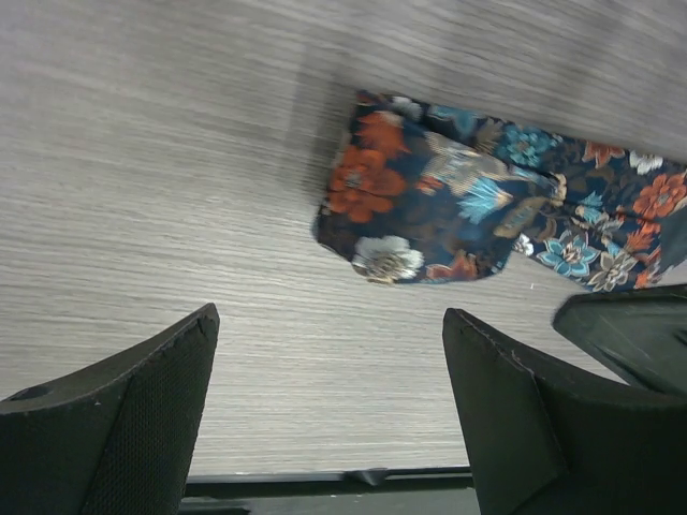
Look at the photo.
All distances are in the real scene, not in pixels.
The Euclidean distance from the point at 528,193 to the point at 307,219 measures 0.102 meters.
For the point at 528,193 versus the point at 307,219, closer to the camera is the point at 528,193.
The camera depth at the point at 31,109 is 0.161 meters.
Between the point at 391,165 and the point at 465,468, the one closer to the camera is the point at 391,165.
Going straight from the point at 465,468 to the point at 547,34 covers 0.327 meters.
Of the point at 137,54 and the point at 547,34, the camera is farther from the point at 547,34.
